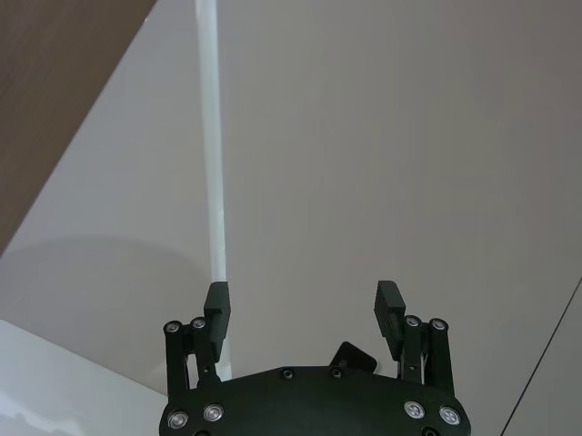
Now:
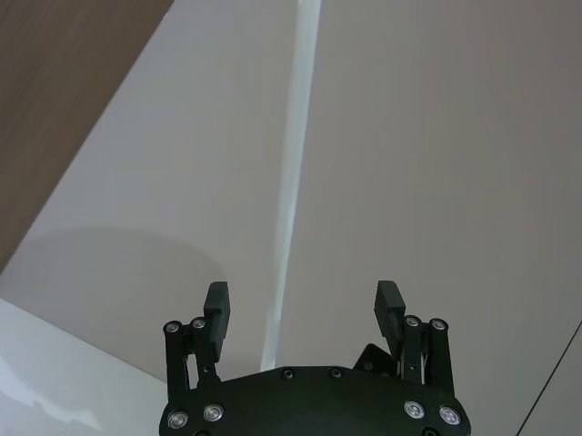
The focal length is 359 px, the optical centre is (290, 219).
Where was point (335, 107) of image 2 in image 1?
[313, 112]
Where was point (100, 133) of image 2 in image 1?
[81, 143]
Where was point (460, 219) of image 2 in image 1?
[440, 219]
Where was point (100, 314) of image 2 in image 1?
[85, 323]
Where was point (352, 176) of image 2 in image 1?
[332, 179]
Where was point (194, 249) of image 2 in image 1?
[178, 255]
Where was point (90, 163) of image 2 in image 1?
[72, 172]
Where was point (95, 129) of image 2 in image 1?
[77, 139]
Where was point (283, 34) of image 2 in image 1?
[261, 42]
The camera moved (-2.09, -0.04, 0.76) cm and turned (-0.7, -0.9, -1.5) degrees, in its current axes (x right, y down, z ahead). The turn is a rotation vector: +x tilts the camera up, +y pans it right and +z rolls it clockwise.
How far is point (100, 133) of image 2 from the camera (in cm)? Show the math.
In image 1: (81, 143)
Lens distortion: small
With the camera's turn undone = (81, 143) rotated by (0.7, 0.9, 1.5) degrees = (90, 134)
Disparity in x = 90 - 100 = -10 px
Pixels from centre = 90 - 290 = -200 px
Depth = (focal length * move right - pixels from centre * move ahead) / disparity = (359 * (-2.09) - (-200) * 0.76) / (-10) = (-750.31 - (-152)) / (-10) = -598.31 / (-10) = 59.8 cm
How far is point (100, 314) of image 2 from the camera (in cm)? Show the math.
In image 1: (85, 323)
Lens distortion: small
With the camera's turn undone = (85, 323) rotated by (0.7, 0.9, 1.5) degrees = (91, 312)
Disparity in x = 91 - 100 = -9 px, too small to triangulate
Depth ~ 62.8 cm
